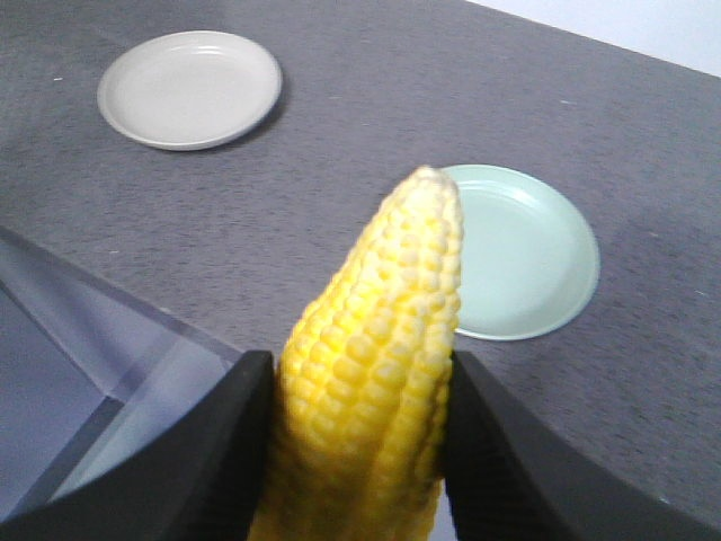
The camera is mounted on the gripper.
camera-to-pixel (530,363) distance = 45.7 centimetres
less depth (pixel (542,335) vs pixel (190,112)) = pixel (542,335)
pixel (193,494) vs pixel (325,392) nearer = pixel (193,494)
pixel (42,195) distance from lens = 58.1 centimetres
pixel (651,227) distance from lens = 54.3 centimetres
